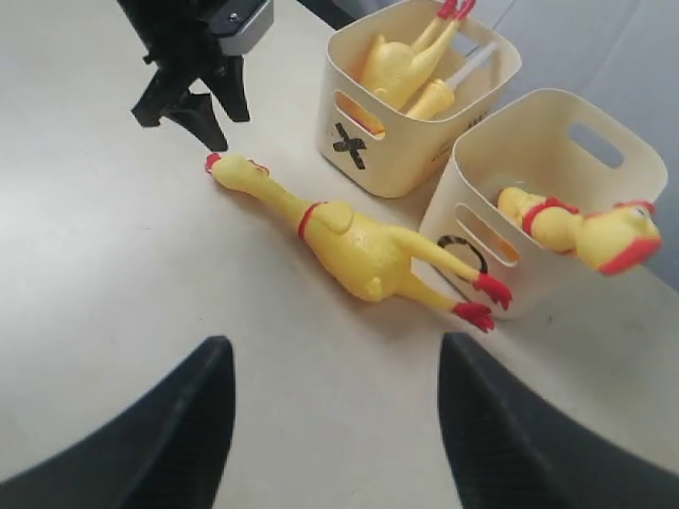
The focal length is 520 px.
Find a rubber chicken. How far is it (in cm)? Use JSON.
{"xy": [368, 255], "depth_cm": 51.6}
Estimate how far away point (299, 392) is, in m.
0.500
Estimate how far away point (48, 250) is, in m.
0.532
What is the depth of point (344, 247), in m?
0.525
